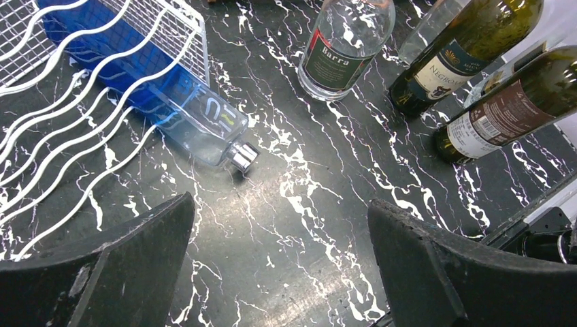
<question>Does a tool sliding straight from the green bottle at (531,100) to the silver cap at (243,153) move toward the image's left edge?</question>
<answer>yes</answer>
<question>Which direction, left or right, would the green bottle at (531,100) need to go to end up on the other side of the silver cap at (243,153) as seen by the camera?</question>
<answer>left</answer>
